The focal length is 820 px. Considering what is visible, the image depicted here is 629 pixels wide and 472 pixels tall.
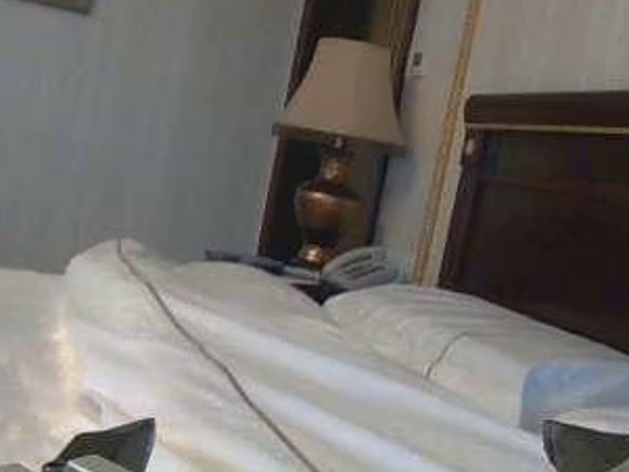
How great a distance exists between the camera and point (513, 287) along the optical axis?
6.288 feet

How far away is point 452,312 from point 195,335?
797mm

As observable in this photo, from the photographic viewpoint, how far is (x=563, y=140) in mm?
1820

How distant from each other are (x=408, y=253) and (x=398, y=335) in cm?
90.1

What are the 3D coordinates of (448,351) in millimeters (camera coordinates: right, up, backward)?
(234, -204, -1434)

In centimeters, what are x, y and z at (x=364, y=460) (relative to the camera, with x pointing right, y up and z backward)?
(4.0, -17.8, -64.5)

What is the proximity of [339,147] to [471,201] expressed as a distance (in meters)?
0.579

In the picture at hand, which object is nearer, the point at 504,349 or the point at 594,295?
the point at 504,349

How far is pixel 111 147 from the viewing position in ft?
11.596

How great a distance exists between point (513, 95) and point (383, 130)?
1.749 ft

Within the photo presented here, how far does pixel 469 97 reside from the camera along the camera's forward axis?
2148mm

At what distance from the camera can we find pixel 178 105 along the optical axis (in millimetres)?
3609

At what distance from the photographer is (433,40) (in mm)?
2548

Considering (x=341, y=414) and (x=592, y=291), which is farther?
(x=592, y=291)

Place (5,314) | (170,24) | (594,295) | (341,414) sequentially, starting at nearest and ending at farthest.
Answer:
1. (341,414)
2. (5,314)
3. (594,295)
4. (170,24)

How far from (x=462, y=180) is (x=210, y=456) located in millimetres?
1590

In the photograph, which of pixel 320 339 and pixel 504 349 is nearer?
pixel 320 339

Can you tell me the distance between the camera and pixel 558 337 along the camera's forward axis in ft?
5.118

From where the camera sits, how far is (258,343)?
94.3 cm

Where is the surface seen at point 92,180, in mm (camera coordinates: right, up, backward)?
(-952, 236, -3523)

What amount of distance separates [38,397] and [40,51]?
2772 millimetres

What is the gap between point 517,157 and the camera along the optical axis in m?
1.967

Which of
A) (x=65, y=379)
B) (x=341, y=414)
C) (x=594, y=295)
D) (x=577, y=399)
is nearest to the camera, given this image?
(x=341, y=414)
